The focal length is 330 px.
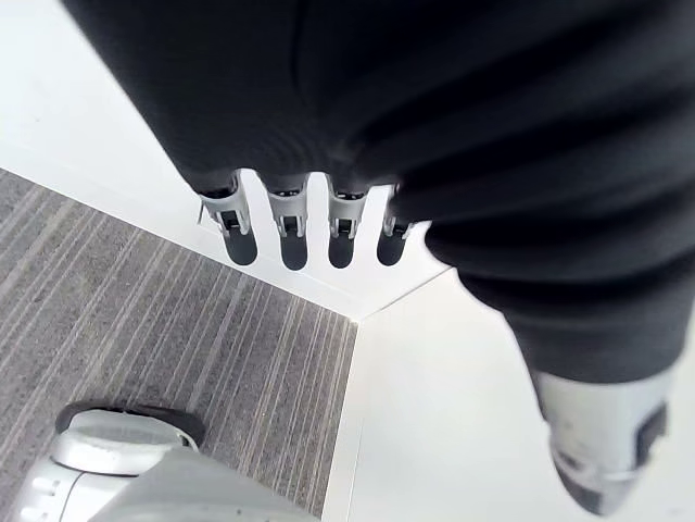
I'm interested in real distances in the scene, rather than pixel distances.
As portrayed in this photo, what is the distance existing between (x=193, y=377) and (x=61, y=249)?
12.07 inches

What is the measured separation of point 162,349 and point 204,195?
0.557 metres

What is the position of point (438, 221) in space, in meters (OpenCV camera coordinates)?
(0.021, -0.012, 0.083)

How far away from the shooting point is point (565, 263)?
64 mm

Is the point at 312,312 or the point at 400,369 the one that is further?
the point at 312,312

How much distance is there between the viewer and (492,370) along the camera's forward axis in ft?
1.211

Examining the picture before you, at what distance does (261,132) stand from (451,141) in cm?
4.0

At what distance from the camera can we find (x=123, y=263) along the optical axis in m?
0.587

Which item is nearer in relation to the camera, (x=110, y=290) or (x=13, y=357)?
(x=13, y=357)

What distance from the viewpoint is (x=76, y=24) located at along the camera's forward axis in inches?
1.93

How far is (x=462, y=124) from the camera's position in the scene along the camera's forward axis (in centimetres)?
5.8

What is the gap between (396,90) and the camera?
0.181 ft

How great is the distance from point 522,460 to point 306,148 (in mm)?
344

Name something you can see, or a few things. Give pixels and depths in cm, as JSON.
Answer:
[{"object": "grey striped floor", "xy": [164, 325], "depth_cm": 57.9}]

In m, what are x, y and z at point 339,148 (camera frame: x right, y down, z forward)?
(-0.004, -0.027, 0.072)

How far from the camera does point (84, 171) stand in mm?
503

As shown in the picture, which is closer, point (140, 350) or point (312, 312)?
point (140, 350)

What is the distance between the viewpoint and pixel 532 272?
69 mm
